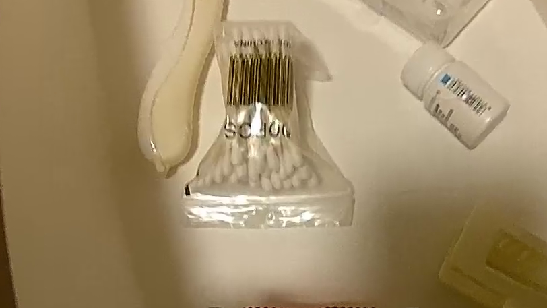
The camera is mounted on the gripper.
How wide must the gripper open to fit around the small white bottle located at (x=456, y=97) (centimetres)? Just the number.

2.8

Which is nearer in depth, the toothbrush located at (x=182, y=72) or the cream plastic clip located at (x=540, y=281)?

cream plastic clip

The small white bottle located at (x=456, y=97) is how far from the toothbrush located at (x=182, y=72) (centimetres)? Just the number.

12.7

